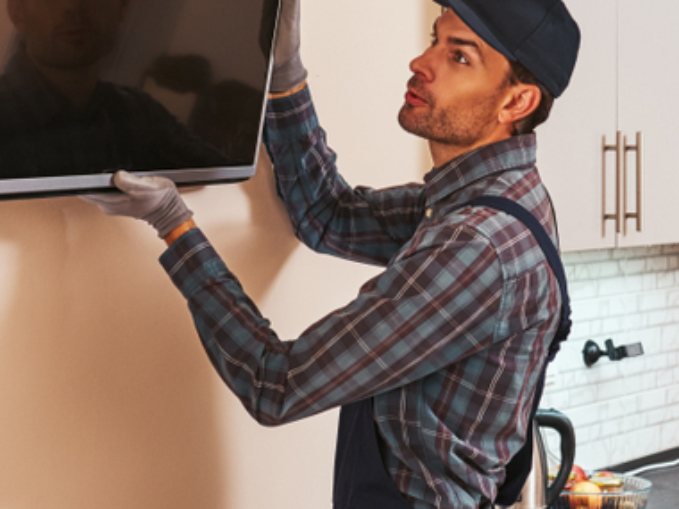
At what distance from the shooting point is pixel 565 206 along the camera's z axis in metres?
2.97

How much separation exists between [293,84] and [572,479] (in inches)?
50.7

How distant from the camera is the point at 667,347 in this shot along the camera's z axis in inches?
159

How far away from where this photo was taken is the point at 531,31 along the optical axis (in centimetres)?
234

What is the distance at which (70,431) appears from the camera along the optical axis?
7.05ft

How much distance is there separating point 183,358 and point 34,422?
0.31 metres

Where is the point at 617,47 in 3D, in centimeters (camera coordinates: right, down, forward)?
(56, -42, 310)

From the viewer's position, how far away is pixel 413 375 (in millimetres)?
2157

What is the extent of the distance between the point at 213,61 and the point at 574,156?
103 cm

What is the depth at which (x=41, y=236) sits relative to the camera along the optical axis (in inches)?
82.3

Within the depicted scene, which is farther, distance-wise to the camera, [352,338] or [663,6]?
[663,6]

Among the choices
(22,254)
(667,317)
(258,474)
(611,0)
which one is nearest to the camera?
(22,254)

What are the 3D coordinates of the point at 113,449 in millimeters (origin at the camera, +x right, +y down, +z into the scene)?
(-327, 281, 2220)

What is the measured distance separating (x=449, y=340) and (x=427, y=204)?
0.33 metres

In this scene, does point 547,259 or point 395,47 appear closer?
point 547,259

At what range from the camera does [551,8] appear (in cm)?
237

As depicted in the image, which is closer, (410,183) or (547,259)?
(547,259)

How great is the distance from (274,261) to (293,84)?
0.97 feet

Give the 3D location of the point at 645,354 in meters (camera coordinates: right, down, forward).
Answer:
(0.77, 0.25, 3.94)

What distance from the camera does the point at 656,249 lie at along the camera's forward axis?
393cm

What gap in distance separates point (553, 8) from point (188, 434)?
86cm

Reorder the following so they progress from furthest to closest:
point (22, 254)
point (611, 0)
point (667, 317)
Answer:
1. point (667, 317)
2. point (611, 0)
3. point (22, 254)

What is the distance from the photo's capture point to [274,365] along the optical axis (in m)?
2.11
